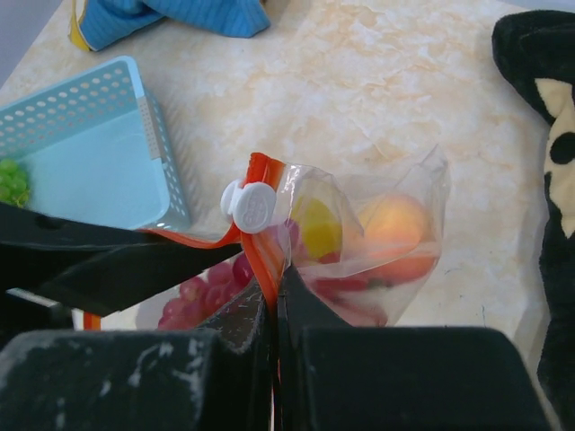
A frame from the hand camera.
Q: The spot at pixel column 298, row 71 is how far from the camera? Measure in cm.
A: 45.7
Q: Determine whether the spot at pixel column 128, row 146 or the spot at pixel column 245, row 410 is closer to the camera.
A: spot at pixel column 245, row 410
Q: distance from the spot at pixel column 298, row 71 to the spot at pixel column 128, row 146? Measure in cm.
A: 24.6
